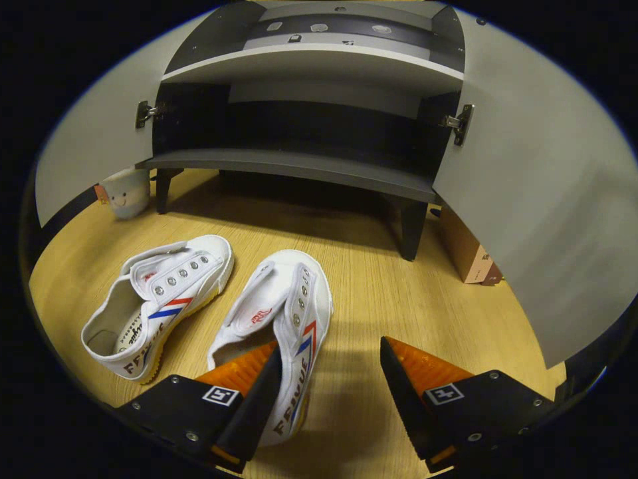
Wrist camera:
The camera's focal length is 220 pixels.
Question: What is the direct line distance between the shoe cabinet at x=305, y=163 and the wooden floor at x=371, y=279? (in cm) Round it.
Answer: 20 cm

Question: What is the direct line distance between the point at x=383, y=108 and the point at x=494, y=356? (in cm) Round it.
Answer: 58 cm

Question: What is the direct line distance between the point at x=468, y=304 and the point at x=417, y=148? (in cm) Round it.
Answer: 36 cm

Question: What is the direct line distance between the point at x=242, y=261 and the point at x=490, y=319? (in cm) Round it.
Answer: 39 cm

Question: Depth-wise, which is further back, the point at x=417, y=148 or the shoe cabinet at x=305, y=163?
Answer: the point at x=417, y=148

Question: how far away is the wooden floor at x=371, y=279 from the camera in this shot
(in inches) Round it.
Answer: 11 in

